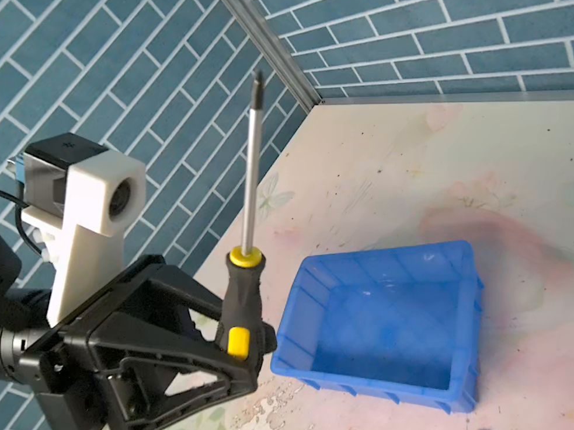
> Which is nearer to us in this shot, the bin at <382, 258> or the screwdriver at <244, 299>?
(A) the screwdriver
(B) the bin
A
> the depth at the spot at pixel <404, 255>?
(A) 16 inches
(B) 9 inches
A
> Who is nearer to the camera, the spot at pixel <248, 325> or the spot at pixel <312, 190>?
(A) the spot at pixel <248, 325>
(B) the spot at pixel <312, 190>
A
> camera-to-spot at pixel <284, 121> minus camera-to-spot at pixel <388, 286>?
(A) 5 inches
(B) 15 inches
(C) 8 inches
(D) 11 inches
B
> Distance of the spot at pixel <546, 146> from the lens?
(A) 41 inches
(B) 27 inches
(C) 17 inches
C
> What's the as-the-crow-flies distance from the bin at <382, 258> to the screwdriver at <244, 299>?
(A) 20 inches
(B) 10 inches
B
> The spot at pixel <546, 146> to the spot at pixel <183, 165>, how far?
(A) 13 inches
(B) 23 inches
B
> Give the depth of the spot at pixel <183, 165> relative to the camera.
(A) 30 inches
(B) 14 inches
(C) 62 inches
A
